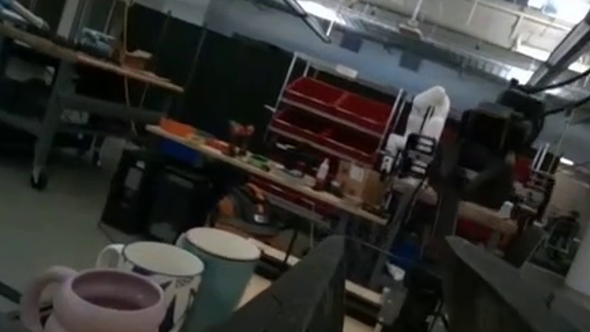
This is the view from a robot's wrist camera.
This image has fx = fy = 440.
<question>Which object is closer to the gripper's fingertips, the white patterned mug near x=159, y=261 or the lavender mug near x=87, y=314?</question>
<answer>the lavender mug</answer>
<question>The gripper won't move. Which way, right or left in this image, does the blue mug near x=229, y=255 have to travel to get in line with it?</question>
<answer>right</answer>
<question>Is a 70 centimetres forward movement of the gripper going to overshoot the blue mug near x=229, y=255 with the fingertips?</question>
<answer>yes</answer>
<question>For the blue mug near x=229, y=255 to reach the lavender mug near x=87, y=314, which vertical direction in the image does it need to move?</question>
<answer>down</answer>
